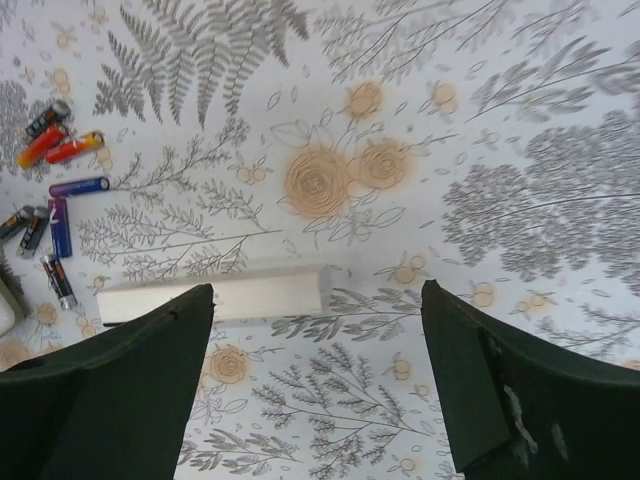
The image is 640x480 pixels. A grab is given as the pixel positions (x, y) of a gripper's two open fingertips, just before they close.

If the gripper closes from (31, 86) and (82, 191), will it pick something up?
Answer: No

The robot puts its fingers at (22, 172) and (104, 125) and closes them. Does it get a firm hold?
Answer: Yes

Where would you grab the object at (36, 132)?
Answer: [[15, 166], [112, 131]]

